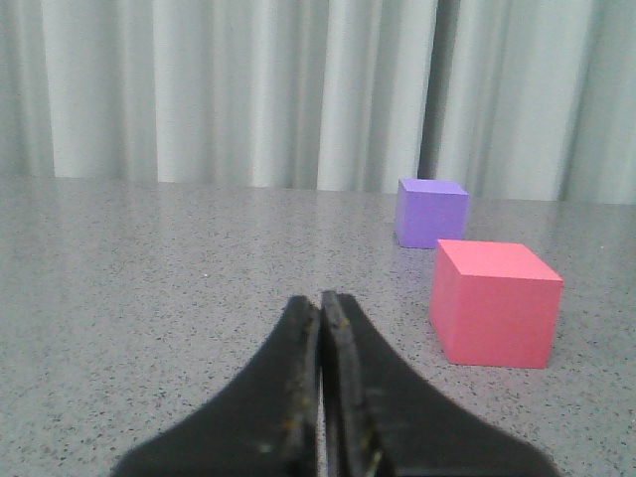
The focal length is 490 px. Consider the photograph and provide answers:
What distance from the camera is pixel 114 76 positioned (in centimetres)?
70.3

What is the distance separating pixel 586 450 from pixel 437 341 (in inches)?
4.20

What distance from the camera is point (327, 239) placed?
50.9 cm

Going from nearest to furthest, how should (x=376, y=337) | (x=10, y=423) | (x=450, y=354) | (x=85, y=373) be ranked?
1. (x=376, y=337)
2. (x=10, y=423)
3. (x=85, y=373)
4. (x=450, y=354)

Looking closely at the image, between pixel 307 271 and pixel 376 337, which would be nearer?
pixel 376 337

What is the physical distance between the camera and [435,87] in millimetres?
705

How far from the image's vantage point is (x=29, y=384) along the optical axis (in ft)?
0.866

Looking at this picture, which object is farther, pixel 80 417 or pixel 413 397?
pixel 80 417

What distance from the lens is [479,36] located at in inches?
26.22

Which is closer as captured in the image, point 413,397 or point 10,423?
point 413,397

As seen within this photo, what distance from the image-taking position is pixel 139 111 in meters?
0.714

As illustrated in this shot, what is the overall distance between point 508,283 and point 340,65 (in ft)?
1.509

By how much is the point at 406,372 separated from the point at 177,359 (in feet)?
0.786

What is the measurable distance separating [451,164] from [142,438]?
1.923 feet

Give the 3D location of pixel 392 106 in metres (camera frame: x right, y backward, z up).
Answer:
(0.105, -0.701, 0.157)

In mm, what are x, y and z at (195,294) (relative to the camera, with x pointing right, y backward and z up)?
(-94, -373, -60)

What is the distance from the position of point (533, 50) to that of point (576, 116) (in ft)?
0.380

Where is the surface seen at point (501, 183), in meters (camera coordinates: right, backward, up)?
(0.280, -0.751, 0.051)

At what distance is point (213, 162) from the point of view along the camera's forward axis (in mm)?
742

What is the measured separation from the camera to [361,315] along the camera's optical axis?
108 millimetres

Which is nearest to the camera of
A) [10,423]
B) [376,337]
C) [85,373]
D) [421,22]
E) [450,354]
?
[376,337]

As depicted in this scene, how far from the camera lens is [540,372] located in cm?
30.1

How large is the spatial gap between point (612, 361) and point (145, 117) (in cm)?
63.8
